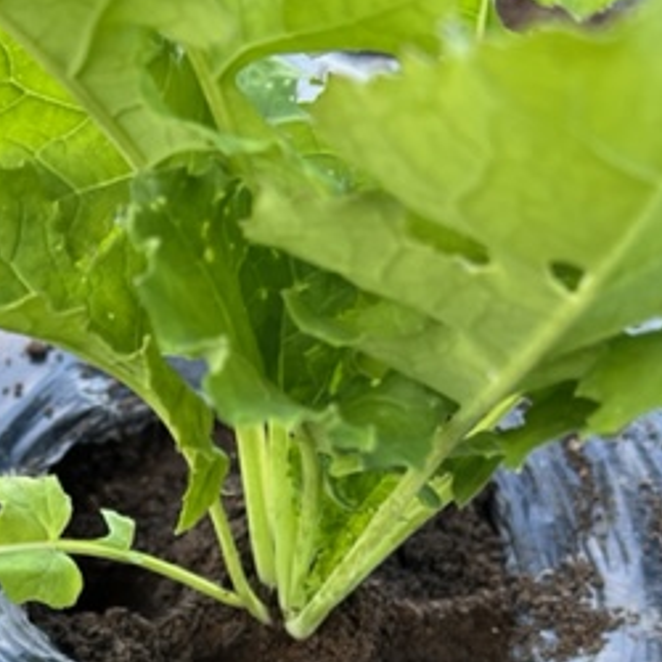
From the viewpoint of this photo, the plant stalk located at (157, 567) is 13.9 inches away.
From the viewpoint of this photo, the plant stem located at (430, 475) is 12.5 inches away.
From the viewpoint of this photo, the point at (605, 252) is 9.9 inches away.
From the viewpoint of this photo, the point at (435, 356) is 11.3 inches away.
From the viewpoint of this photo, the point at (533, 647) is 14.8 inches away.
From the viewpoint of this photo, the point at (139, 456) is 16.3 inches away.
